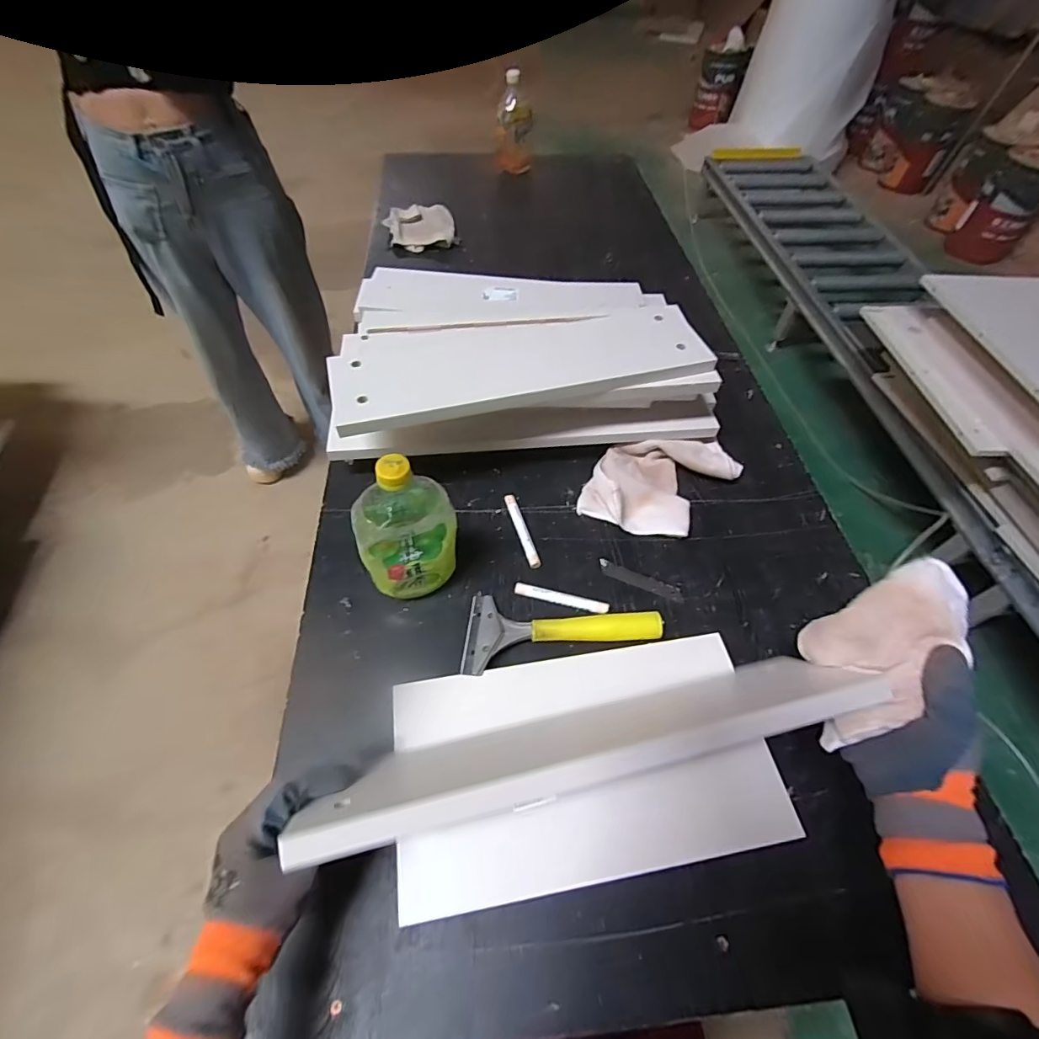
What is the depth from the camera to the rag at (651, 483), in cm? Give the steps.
Edges: (593, 468), (741, 475)
True span across the line of sight ≈ 19.7 cm
Span in pixels = √((741 − 593)² + (475 − 468)²) = 148 px
Focal length ≈ 490 px
Depth = focal length × true span / span in pixels = 490 × 19.7 / 148 = 65.2 cm
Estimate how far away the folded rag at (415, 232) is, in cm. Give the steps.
Edges: (382, 224), (455, 224)
True span across the line of sight ≈ 15.5 cm
Span in pixels = 455 − 382 = 73 px
Depth = focal length × true span / span in pixels = 490 × 15.5 / 73 = 104.0 cm
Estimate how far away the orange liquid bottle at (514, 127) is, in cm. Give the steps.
Edges: (514, 67), (514, 174)
True span across the line of sight ≈ 26.1 cm
Span in pixels = 174 − 67 = 107 px
Depth = focal length × true span / span in pixels = 490 × 26.1 / 107 = 119.5 cm
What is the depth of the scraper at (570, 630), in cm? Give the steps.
Edges: (465, 636), (663, 636)
True span across the line of sight ≈ 21.2 cm
Span in pixels = 663 − 465 = 198 px
Depth = focal length × true span / span in pixels = 490 × 21.2 / 198 = 52.5 cm
